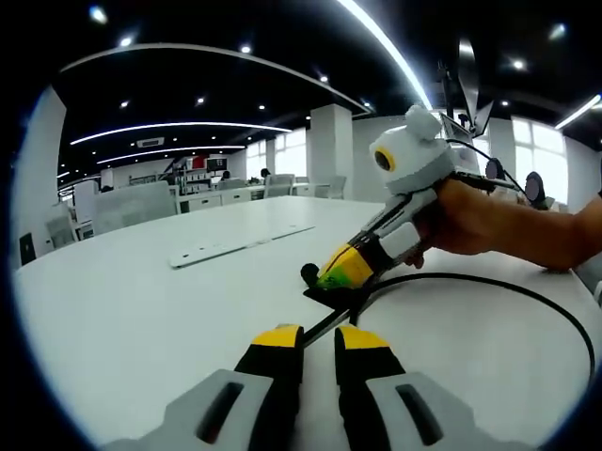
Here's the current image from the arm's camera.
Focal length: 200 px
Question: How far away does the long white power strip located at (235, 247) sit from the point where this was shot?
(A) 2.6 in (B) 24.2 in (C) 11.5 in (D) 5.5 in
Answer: C

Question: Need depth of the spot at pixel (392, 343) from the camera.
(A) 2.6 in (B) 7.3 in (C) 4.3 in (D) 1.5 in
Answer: C

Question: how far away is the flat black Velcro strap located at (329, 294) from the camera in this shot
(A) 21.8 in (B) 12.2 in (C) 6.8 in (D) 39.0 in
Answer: C

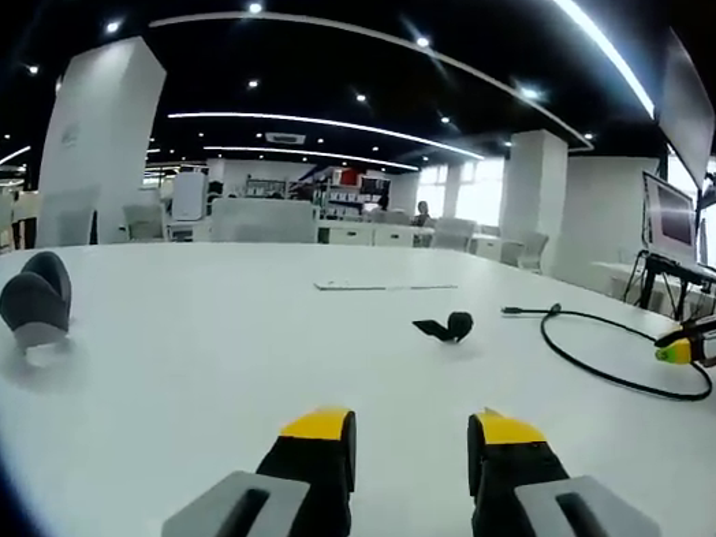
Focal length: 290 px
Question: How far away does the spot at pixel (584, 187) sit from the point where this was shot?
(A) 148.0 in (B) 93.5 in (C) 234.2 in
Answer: A

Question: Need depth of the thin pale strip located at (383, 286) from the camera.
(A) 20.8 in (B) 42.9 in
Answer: A

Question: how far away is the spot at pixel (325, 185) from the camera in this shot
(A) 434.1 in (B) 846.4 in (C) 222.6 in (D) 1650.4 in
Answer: C

